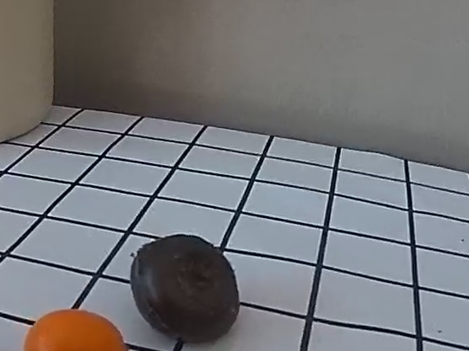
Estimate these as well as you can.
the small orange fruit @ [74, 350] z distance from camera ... 200mm
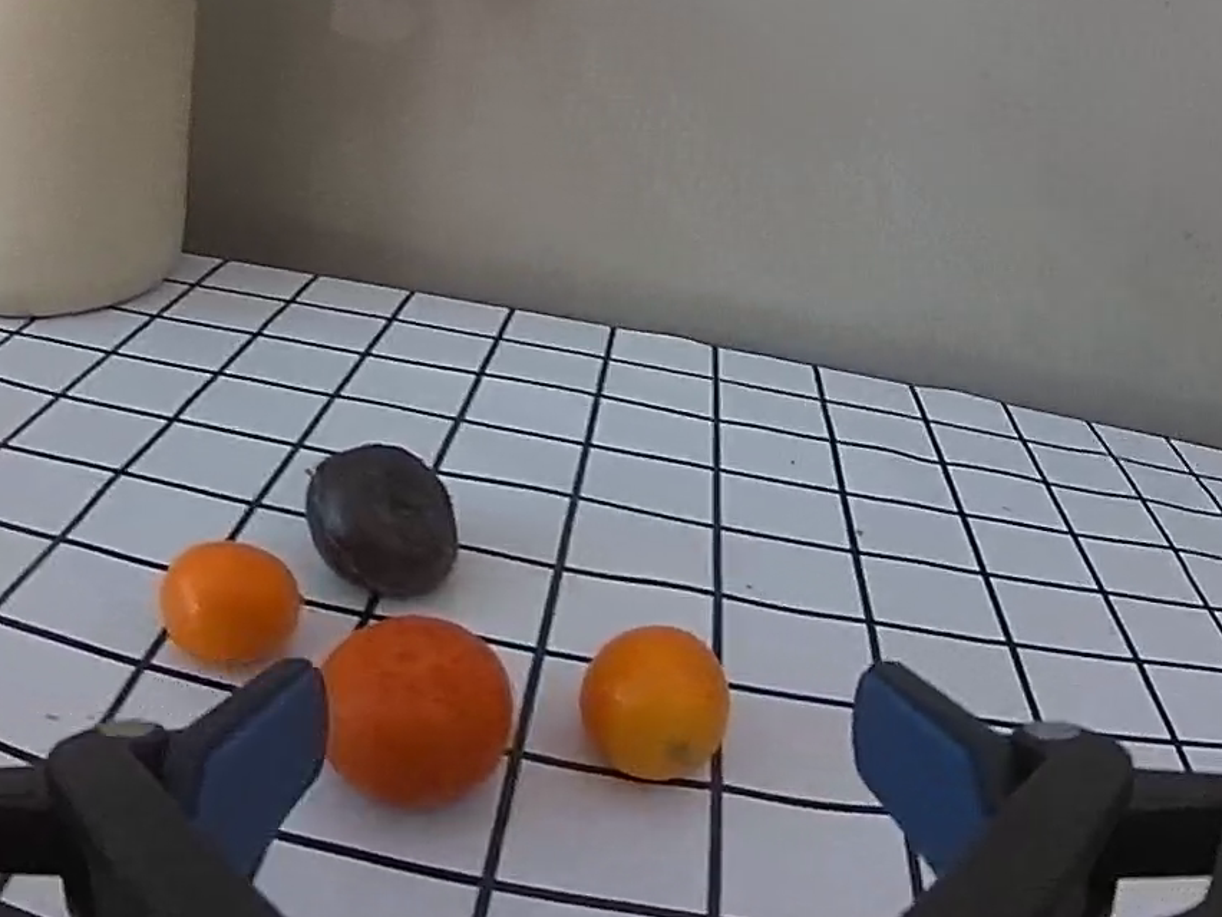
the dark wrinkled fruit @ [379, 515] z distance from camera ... 277mm
